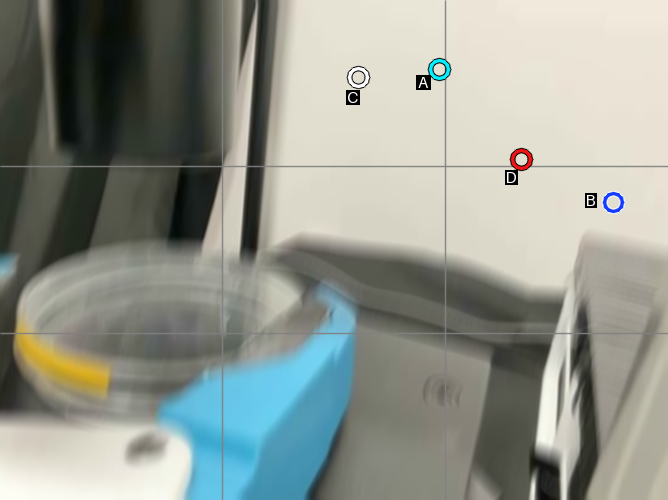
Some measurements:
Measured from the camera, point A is 75 cm away.
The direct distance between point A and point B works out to 29 cm.
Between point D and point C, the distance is 25 cm.
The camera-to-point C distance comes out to 79 cm.
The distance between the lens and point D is 76 cm.
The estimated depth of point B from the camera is 73 cm.
